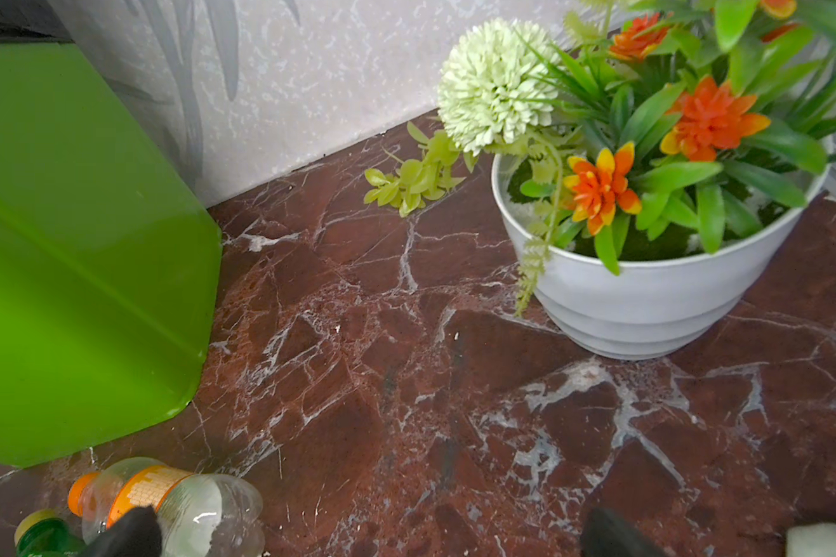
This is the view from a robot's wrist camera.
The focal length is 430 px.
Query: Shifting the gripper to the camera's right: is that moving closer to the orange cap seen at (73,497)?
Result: No.
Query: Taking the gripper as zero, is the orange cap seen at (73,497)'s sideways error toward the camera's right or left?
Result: Left.
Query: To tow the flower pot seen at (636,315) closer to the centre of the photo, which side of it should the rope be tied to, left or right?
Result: Left.
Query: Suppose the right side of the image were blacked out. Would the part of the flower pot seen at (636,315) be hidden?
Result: Yes.
